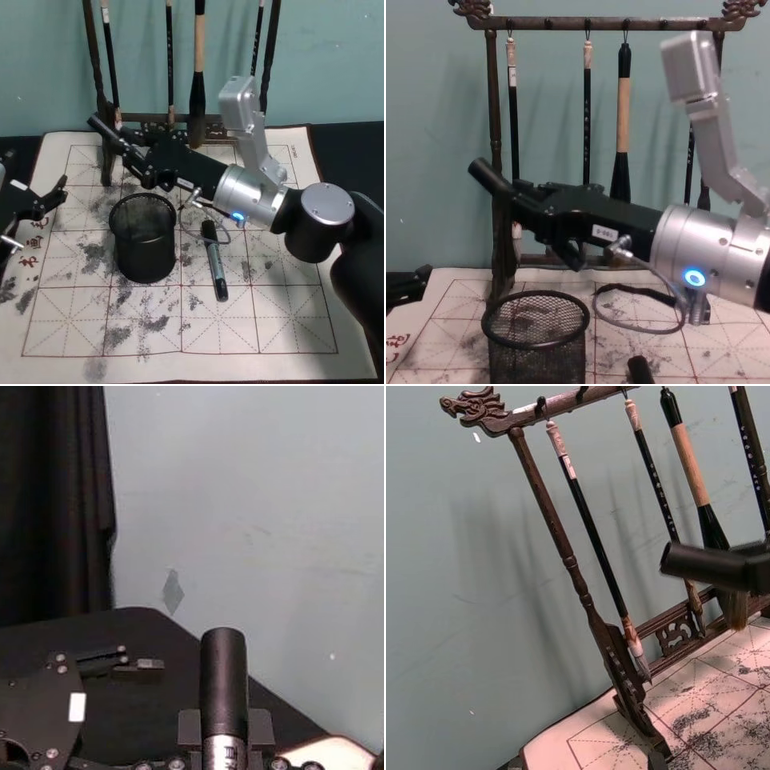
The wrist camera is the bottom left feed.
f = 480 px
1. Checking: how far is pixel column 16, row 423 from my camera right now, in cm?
around 86.3 cm
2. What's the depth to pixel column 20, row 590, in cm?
around 94.8 cm
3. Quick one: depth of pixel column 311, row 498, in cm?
around 49.4 cm
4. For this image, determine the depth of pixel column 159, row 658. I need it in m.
around 0.655 m
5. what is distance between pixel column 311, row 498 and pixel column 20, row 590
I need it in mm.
around 654 mm
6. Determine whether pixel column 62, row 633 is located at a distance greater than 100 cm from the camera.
no
